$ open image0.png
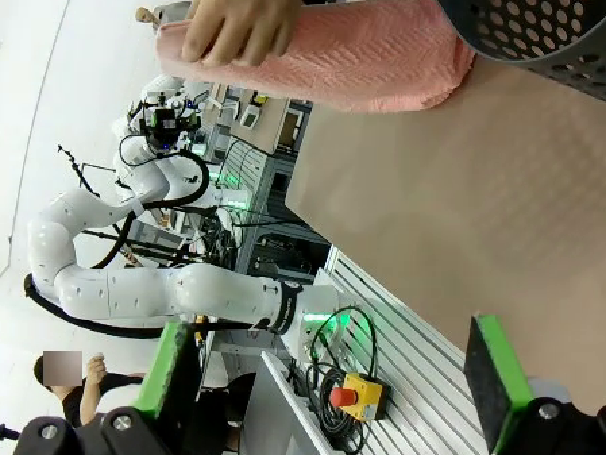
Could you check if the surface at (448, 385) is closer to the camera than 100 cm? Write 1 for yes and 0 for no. 1
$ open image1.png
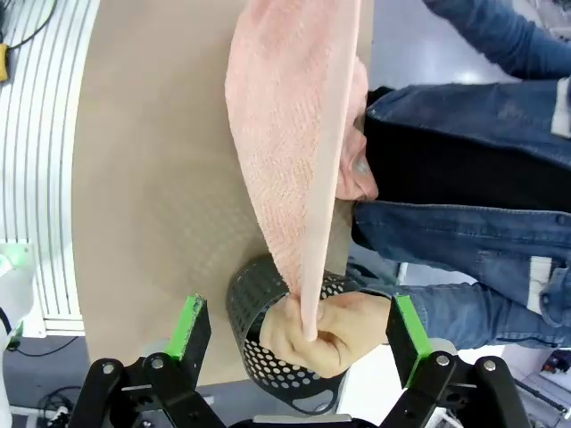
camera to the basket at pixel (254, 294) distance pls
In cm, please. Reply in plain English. I'd estimate 50.8 cm.
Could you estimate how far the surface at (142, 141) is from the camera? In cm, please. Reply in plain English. It's roughly 52.0 cm from the lens.
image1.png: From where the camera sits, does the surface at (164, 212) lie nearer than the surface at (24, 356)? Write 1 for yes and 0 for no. 1
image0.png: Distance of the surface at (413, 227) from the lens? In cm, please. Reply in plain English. The surface at (413, 227) sits about 70.9 cm away.
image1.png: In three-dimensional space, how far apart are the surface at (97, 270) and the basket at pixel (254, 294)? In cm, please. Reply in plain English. Roughly 30.4 cm.
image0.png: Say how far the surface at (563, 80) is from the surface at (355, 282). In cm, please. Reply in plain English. Somewhere around 84.9 cm.
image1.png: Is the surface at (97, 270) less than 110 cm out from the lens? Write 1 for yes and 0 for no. 1
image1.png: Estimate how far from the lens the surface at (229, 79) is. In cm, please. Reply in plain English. Close to 51.4 cm.
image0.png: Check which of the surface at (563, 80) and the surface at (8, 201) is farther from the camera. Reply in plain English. The surface at (8, 201), it's more distant.
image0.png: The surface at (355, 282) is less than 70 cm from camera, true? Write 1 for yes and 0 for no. 0
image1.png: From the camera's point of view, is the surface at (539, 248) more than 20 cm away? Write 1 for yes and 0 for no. 1
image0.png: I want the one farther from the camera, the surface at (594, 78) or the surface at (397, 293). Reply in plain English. The surface at (397, 293), it's more distant.
